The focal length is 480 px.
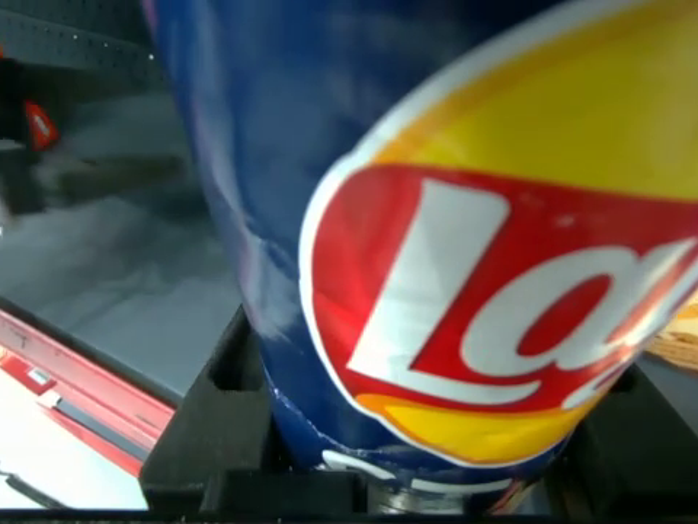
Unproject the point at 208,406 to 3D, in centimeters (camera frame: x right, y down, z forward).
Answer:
(-2.4, 2.5, 8.3)

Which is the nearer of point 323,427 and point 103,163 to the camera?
point 323,427

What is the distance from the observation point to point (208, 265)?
1.339 feet

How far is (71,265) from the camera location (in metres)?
0.420

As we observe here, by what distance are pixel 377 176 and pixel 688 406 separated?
1.123ft

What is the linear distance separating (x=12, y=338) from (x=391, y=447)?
43.1 centimetres

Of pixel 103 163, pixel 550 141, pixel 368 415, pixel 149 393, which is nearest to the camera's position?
pixel 550 141

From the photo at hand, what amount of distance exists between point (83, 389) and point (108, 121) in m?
0.331

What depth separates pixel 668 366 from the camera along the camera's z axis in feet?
0.982

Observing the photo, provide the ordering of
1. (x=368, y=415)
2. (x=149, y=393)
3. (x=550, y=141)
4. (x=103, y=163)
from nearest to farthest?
(x=550, y=141) < (x=368, y=415) < (x=149, y=393) < (x=103, y=163)

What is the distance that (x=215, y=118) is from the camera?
45 mm

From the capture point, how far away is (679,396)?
295mm

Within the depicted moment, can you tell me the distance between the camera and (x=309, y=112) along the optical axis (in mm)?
40

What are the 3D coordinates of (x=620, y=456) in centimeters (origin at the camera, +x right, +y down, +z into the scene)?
(4.1, 2.9, 7.0)

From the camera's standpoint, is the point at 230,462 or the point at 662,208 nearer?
the point at 662,208

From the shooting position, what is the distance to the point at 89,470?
4.256ft

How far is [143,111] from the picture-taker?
1.862ft

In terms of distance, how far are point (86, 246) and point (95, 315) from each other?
82 mm

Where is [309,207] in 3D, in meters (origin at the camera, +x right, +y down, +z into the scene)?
(-0.004, -0.005, 0.046)

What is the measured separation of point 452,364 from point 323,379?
0.017 meters

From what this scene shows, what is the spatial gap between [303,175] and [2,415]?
5.736 ft

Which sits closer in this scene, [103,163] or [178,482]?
[178,482]

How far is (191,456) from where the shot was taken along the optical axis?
0.074m
